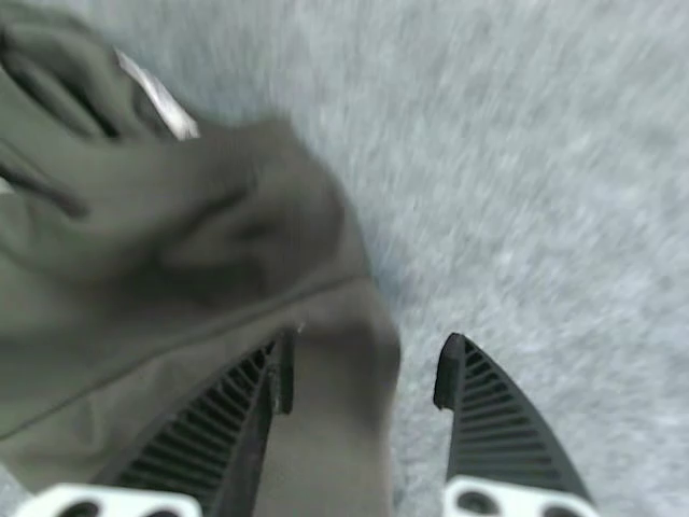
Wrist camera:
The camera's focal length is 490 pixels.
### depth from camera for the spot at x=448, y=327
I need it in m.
0.185

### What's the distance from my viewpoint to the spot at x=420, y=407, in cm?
18.1

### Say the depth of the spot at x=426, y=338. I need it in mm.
187

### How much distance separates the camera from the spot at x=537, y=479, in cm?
8.0

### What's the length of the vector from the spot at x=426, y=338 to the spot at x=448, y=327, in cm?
0.9

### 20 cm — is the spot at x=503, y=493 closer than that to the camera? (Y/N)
Y

